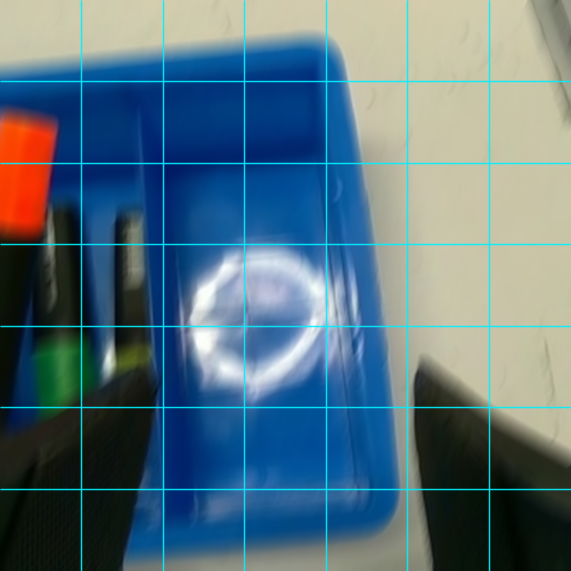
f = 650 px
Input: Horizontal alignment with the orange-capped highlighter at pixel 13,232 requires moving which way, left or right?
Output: Left
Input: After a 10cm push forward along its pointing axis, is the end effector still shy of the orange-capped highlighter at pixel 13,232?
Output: No
